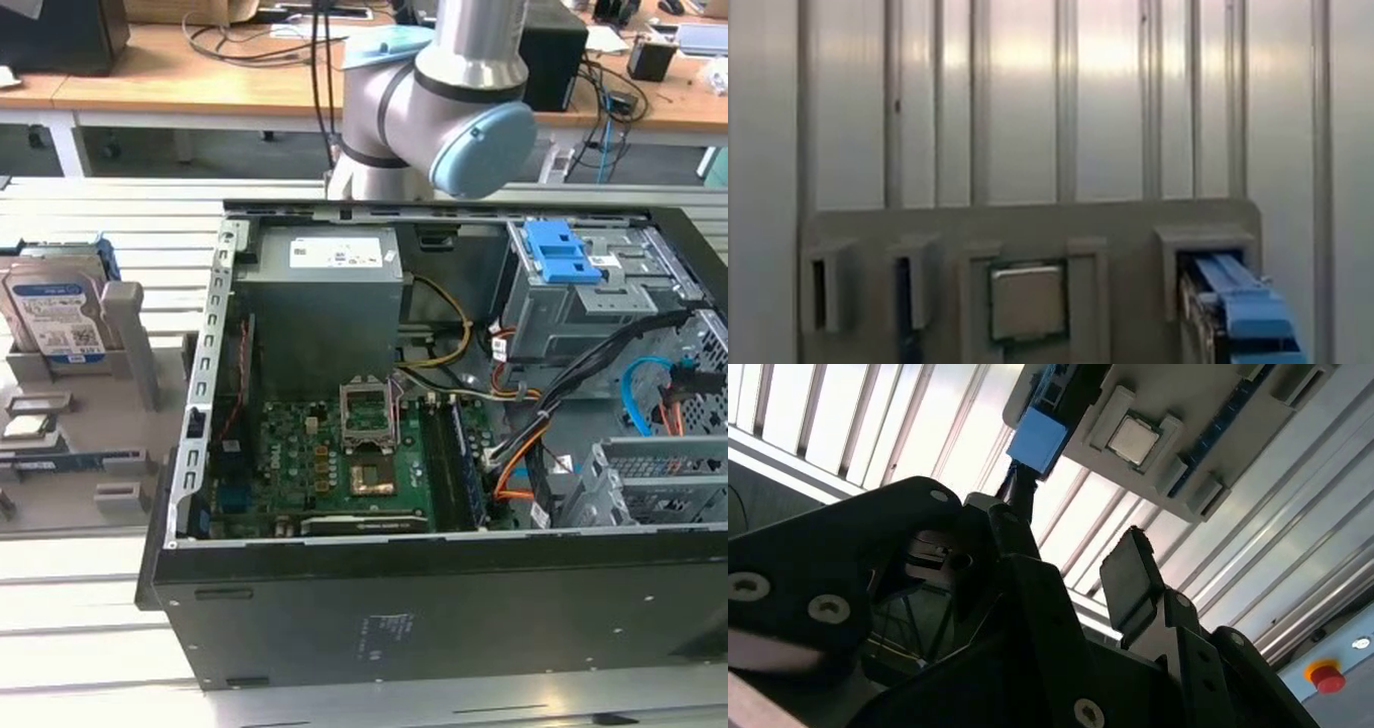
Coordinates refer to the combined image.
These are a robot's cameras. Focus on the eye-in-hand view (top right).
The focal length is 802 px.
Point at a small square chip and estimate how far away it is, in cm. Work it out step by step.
Location: (1024, 304)
Edges: (1027, 266), (1027, 340)
Size in pixels = 340 - 266 = 74 px
Physical size ~ 3.3 cm
Depth = focal length * physical size / size in pixels = 802 * 3.3 / 74 = 35.8 cm
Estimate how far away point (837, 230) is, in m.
0.36
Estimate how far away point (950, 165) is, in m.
0.37
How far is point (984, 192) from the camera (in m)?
0.37
